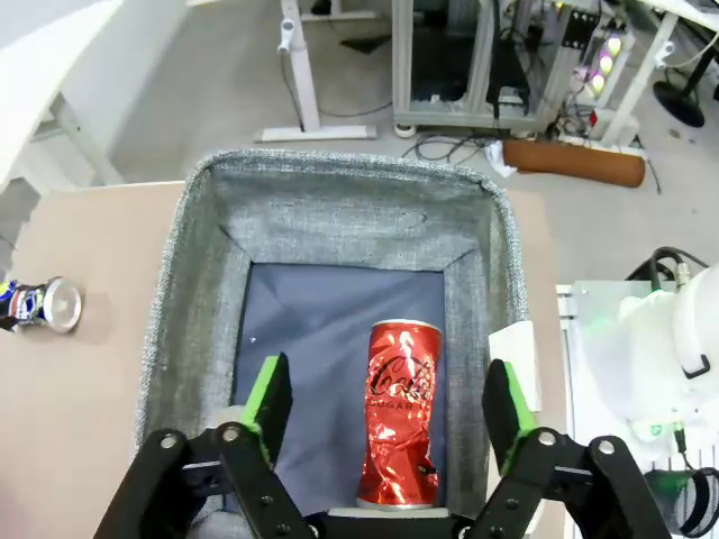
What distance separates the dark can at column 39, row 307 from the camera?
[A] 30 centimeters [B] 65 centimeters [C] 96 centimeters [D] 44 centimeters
A
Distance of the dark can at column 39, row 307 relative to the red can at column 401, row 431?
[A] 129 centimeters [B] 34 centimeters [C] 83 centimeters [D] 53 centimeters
B
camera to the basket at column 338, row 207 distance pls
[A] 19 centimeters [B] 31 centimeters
B
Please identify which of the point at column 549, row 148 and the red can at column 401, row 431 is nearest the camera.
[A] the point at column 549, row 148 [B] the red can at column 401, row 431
B
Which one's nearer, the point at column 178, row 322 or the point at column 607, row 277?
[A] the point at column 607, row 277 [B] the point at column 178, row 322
B
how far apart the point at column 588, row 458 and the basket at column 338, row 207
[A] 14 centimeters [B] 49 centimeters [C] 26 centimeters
C
